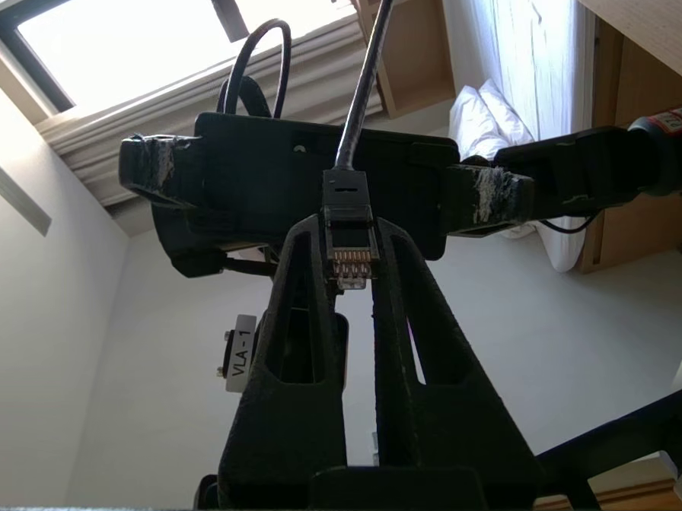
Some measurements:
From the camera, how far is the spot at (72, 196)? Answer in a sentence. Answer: The spot at (72, 196) sits 2.86 meters from the camera.
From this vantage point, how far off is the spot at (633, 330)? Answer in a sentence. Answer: The depth of the spot at (633, 330) is 1.99 meters.
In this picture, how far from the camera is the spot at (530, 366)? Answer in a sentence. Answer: The photo places the spot at (530, 366) at a depth of 1.99 meters.
